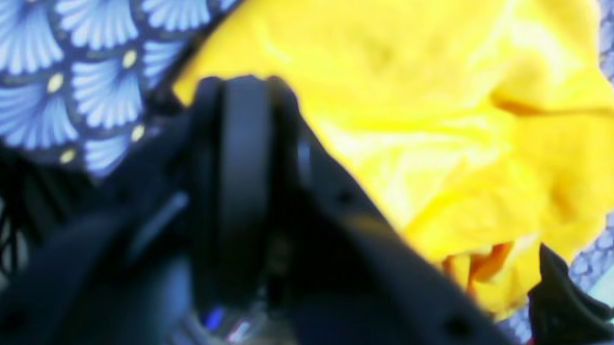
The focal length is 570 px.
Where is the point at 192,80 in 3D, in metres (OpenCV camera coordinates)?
(-0.039, -0.031, 0.186)

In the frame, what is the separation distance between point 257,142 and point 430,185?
0.186 m

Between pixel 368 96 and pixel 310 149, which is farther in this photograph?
pixel 368 96

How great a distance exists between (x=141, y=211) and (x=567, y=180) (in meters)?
0.279

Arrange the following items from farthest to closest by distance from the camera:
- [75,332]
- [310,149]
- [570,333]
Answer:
[570,333] > [310,149] > [75,332]

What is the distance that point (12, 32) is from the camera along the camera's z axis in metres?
0.148

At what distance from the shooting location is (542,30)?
10.07 inches

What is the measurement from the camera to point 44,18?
0.500ft

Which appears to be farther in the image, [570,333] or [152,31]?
[570,333]

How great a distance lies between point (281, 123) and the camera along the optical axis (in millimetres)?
102

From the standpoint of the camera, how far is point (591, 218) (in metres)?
0.323

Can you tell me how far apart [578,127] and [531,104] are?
32mm

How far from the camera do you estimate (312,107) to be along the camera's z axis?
0.214 m

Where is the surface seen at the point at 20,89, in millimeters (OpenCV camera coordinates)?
(-85, -24, 156)

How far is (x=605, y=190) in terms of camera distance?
311 millimetres

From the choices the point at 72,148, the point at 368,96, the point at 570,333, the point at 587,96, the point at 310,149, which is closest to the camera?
the point at 310,149

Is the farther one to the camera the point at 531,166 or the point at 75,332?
the point at 531,166

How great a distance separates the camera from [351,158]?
237 millimetres

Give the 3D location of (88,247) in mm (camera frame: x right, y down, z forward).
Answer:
(-31, 11, 76)

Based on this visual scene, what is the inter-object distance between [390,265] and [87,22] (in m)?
0.128

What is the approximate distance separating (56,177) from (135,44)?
35.9 cm

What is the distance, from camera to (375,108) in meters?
0.233

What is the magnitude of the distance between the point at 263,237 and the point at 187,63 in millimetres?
110
